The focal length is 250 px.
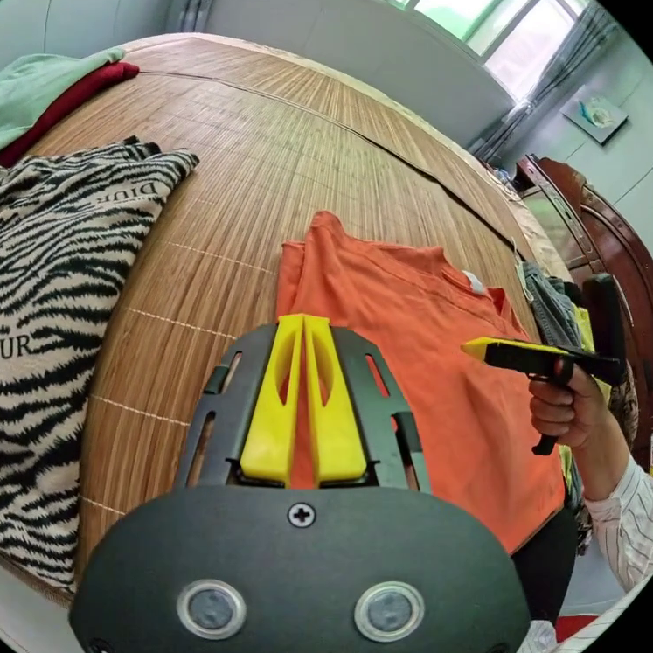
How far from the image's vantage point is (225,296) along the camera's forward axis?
189 mm

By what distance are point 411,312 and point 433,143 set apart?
3.179ft

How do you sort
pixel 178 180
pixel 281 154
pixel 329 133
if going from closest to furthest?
pixel 178 180
pixel 281 154
pixel 329 133

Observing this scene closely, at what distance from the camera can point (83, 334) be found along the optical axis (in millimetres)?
105

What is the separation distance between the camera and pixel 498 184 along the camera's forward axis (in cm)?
122.2

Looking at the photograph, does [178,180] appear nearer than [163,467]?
No

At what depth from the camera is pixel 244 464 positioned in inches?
2.36

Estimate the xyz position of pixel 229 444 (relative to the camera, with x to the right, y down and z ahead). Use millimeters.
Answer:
(-27, 34, 63)

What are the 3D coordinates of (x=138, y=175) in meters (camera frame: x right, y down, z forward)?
(-0.165, -0.137, 0.155)

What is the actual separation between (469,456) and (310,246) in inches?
11.58

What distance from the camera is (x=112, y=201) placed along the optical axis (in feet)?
0.46

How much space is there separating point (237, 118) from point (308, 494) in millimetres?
479

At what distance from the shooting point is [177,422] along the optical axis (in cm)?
13.8

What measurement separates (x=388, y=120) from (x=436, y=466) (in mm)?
980

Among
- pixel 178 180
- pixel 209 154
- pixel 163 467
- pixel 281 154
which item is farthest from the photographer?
pixel 281 154

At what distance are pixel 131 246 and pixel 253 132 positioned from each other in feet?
0.96

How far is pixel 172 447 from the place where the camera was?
0.13m

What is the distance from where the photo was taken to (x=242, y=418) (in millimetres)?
71

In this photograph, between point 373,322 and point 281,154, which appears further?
point 281,154

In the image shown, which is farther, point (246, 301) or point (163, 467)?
point (246, 301)

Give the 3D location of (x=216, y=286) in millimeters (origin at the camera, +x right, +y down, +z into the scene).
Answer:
(-90, -33, 189)

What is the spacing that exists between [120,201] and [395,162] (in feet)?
1.79

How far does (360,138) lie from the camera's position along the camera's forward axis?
0.46 metres
